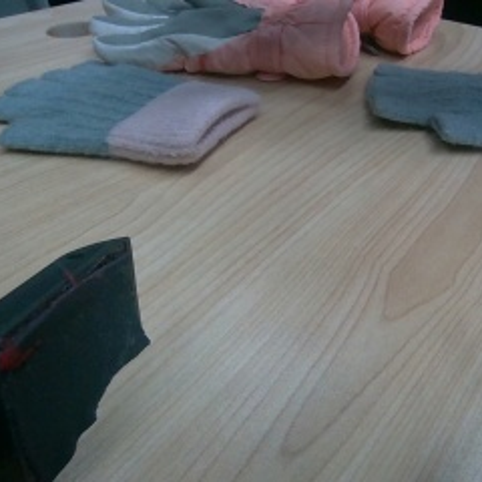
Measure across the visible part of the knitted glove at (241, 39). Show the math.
Actual span ~ 18.9 cm
Edges: (95, 39), (358, 39)
Span in pixels = 358 - 95 = 263 px
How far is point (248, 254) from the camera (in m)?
0.181
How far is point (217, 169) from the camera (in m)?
0.227
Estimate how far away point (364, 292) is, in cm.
16.7
